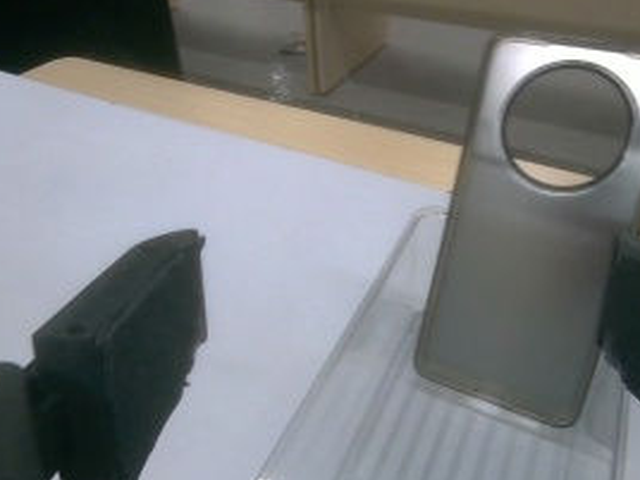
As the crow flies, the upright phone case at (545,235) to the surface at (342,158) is 10 inches.
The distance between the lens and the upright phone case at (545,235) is 9 inches.
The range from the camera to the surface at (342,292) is 12 inches.
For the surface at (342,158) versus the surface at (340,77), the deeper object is the surface at (340,77).
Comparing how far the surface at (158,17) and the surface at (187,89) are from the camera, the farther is the surface at (158,17).
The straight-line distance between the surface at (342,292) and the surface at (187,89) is 14 inches.
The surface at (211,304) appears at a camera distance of 12 inches.
